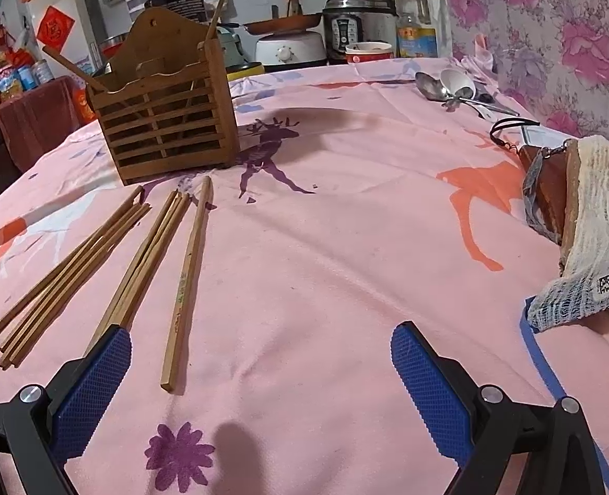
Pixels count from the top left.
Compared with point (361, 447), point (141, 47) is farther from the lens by 0.178 meters.
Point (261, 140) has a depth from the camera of 0.372 meters.
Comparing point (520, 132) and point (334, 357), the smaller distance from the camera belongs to point (334, 357).
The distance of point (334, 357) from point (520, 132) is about 0.358 meters.
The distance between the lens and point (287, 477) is 0.102 meters.
